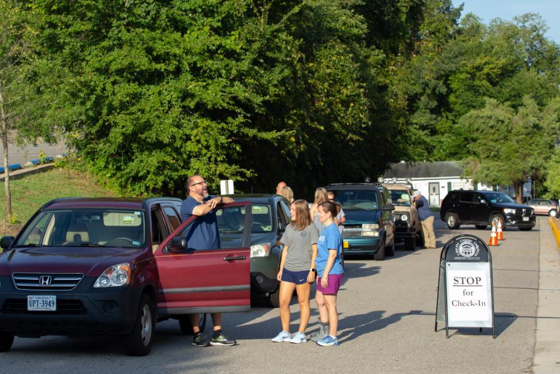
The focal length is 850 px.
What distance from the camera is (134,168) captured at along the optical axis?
80.6ft

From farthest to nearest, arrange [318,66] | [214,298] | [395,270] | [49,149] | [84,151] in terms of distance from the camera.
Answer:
[49,149] → [318,66] → [84,151] → [395,270] → [214,298]

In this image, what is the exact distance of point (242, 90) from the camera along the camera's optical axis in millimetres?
24420

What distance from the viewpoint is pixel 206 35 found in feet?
81.3

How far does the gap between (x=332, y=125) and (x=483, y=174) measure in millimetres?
43879

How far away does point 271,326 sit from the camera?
39.5ft

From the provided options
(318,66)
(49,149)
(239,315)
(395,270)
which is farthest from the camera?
(49,149)

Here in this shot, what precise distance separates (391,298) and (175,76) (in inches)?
485

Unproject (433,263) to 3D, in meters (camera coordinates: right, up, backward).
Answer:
(4.15, -2.06, -23.05)

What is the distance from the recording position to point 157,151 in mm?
24284

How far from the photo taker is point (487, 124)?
79022mm

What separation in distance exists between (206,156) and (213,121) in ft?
4.66

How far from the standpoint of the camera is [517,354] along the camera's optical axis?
9692mm

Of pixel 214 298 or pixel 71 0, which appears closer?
pixel 214 298

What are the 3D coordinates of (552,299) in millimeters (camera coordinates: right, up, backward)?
(4804, -1989, -15060)

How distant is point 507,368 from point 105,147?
1792 centimetres

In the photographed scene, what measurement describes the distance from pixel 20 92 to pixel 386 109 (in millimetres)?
29102

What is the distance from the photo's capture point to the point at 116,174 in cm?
2602

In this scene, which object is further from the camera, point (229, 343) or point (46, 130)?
point (46, 130)

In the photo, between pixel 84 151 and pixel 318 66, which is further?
pixel 318 66

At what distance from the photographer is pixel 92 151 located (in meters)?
26.0

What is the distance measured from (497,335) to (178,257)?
14.3 ft

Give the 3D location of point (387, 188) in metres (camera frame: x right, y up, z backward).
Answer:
(3.69, -0.04, -29.09)
